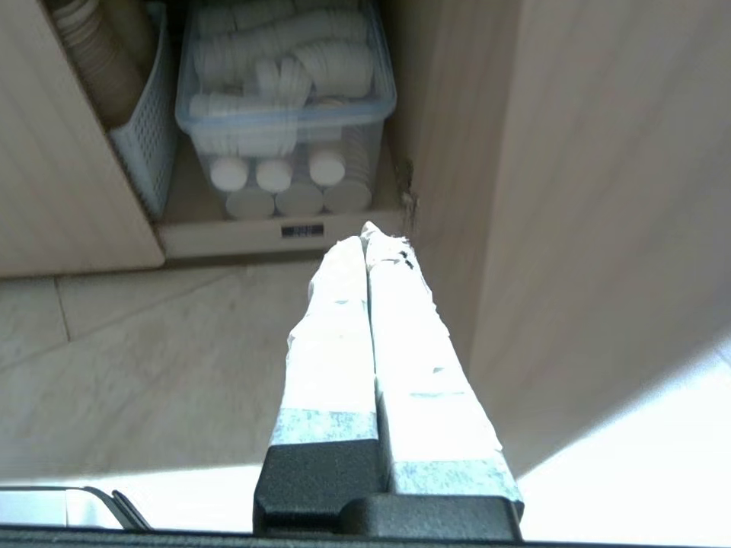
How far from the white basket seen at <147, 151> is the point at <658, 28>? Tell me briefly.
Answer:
The distance is about 27.1 inches.
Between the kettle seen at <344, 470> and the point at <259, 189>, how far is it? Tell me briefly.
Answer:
I don't see any kettle in this image.
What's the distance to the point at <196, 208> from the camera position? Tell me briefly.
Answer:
Approximately 32.9 inches.
